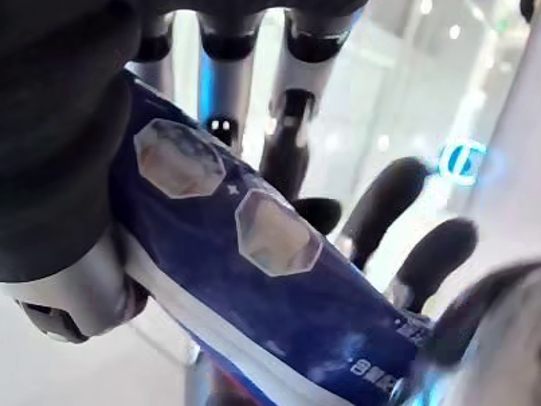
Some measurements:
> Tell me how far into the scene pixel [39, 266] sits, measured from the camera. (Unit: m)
about 0.080 m
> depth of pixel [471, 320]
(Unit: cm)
about 5.7 cm
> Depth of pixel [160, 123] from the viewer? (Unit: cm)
about 8.5 cm
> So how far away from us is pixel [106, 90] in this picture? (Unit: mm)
about 59 mm
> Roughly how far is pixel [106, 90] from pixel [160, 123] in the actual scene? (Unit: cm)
about 2.6 cm
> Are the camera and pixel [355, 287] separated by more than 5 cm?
yep
